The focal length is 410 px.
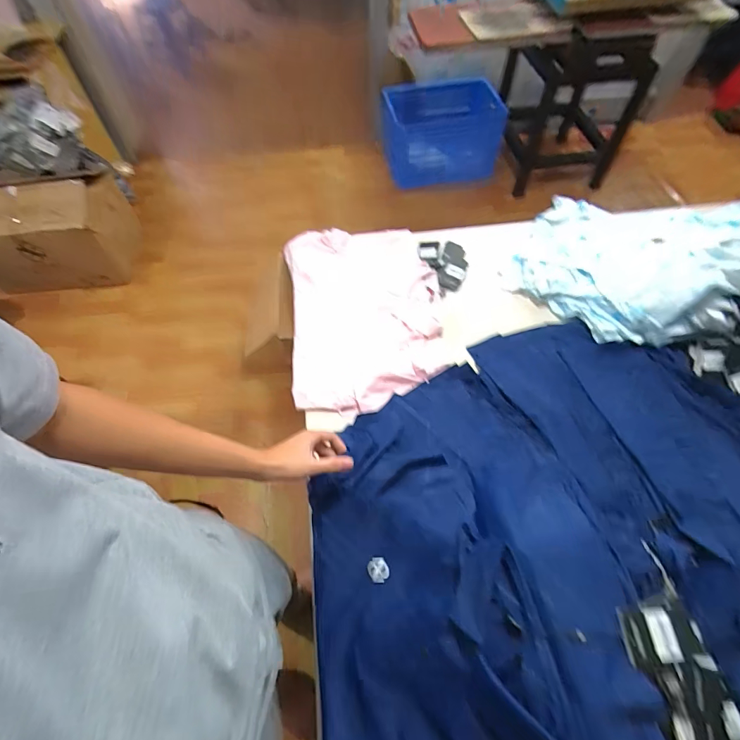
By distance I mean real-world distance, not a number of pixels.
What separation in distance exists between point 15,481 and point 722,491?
0.88m

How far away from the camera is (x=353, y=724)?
0.50m

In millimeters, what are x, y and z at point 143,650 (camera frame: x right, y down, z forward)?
(-157, 193, 281)

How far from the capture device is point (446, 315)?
88.0cm

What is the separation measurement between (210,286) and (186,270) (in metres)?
0.18

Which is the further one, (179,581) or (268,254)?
(268,254)

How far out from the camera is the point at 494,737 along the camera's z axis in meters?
0.41

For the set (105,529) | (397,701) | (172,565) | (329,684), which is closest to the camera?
(105,529)

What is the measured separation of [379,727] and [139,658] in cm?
33.9

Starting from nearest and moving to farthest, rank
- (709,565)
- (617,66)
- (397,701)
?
(397,701) → (709,565) → (617,66)

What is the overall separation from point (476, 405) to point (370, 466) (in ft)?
0.79

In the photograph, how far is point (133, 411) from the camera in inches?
18.44

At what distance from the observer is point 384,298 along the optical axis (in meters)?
0.89

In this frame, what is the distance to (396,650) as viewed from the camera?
0.50m

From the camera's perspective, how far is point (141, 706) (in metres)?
0.27

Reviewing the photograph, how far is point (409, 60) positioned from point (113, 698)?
233.5 cm

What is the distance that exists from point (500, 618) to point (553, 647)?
0.05 metres

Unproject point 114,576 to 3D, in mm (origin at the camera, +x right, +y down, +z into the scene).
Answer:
(-175, 141, 277)

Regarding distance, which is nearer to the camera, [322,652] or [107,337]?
[322,652]

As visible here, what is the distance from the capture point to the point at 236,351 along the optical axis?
1.71 metres

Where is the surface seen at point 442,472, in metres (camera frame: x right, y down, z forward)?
(0.106, 0.150, 0.602)

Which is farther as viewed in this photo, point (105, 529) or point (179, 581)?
point (179, 581)

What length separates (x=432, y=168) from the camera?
85.32 inches
